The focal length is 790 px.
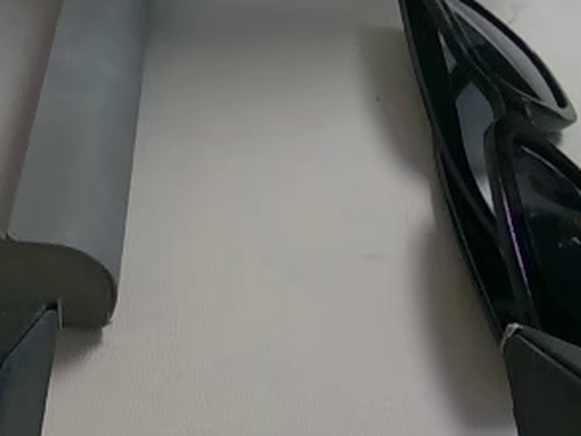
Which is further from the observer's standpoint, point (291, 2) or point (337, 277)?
point (291, 2)

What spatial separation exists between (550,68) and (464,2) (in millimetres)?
39

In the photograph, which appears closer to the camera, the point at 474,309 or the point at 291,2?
the point at 474,309

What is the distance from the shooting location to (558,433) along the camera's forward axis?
0.354 ft

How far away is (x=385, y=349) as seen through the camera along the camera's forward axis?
0.186 m

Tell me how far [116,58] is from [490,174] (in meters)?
0.095

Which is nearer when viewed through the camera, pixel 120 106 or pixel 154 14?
pixel 120 106

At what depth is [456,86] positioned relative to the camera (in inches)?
9.20

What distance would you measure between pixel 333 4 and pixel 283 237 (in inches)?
4.43

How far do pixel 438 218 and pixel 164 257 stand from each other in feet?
0.253

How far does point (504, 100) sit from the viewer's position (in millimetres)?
221

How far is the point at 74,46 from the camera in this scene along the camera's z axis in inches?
7.63

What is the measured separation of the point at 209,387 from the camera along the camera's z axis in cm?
17.0

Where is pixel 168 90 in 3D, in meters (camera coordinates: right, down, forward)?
(-0.037, -0.038, 0.235)

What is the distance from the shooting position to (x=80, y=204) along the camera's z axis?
158 millimetres

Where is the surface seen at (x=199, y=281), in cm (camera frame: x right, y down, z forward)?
(-2.2, 1.6, 18.9)

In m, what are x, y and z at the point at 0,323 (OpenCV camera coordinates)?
(-0.041, 0.015, 0.108)

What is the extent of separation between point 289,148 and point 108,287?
0.280ft

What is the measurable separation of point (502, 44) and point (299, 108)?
0.235 ft

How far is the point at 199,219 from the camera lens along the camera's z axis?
0.665ft

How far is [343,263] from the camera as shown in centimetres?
20.2
